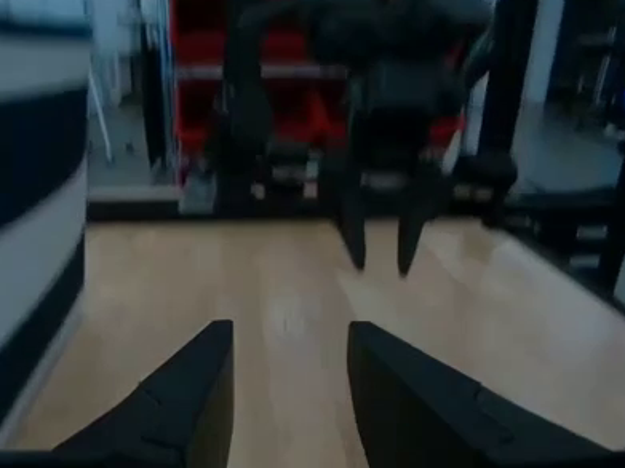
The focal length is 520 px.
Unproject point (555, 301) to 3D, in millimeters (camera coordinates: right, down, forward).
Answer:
(237, 67, 541)

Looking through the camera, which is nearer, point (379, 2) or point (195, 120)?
point (379, 2)

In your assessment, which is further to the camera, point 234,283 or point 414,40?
point 234,283

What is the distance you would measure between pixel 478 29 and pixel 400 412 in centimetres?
36.9

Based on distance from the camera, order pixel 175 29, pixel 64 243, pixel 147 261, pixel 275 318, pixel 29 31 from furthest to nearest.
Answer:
pixel 175 29, pixel 147 261, pixel 275 318, pixel 64 243, pixel 29 31

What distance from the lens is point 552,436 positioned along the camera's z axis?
0.211ft

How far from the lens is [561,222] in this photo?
2.673ft

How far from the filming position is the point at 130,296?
1.672 feet

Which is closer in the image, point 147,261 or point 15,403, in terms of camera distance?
point 15,403

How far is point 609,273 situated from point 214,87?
167.1cm

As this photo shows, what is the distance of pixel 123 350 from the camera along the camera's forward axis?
40.9 cm

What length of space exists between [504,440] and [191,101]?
2.183 m

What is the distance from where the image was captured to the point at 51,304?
1.134 feet

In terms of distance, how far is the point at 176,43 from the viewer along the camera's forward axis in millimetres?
1986

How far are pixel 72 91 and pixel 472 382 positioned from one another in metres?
0.320

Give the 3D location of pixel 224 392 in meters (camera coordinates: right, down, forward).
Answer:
(-0.014, 0.026, 0.082)

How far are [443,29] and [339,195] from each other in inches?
5.41

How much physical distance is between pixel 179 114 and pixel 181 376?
2163 mm

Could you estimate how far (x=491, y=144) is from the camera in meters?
0.724

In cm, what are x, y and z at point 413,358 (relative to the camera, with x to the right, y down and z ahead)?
(1.6, 2.1, 8.8)

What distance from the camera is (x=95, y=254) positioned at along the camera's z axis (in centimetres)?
61.2

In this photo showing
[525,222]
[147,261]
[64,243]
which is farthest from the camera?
[525,222]

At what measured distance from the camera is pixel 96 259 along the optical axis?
0.595 metres
